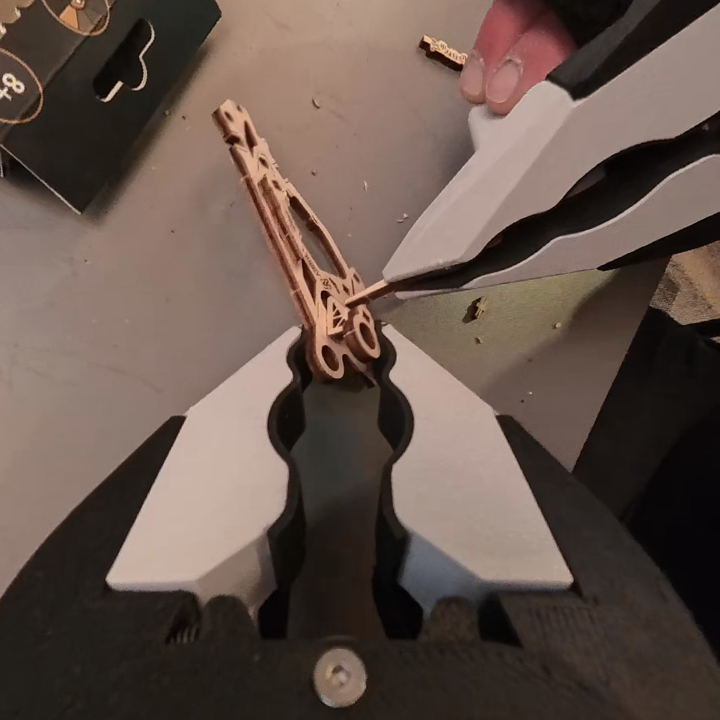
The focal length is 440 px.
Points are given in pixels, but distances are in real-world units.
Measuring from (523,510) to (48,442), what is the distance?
128 millimetres

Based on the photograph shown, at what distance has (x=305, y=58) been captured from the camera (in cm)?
17.8

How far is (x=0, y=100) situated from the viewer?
107 millimetres

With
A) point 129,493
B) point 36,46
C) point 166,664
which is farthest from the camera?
point 36,46

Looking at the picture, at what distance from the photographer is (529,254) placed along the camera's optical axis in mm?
133

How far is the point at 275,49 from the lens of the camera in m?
0.17

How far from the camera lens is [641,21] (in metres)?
0.09

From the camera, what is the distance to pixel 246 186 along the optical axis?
133mm

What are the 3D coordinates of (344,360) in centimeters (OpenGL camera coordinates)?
(-0.5, 0.0, -12.5)

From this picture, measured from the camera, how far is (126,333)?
136 mm

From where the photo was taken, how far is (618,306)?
23.6 centimetres

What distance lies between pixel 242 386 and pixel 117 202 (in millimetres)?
86

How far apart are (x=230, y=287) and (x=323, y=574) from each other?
0.11 meters

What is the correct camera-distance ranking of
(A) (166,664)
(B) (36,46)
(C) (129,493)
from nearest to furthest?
1. (A) (166,664)
2. (C) (129,493)
3. (B) (36,46)

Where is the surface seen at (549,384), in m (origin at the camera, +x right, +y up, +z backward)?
(0.088, -0.012, -0.208)

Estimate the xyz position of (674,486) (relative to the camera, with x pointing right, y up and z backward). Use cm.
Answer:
(16.0, -6.5, -22.9)

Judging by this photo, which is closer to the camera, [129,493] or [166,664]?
[166,664]

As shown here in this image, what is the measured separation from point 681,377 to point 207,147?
272 mm

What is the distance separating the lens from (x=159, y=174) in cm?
14.7

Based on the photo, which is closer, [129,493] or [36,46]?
[129,493]

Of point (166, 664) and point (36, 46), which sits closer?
point (166, 664)

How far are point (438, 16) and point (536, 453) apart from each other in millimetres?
217

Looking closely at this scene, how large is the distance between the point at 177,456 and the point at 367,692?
0.05 m
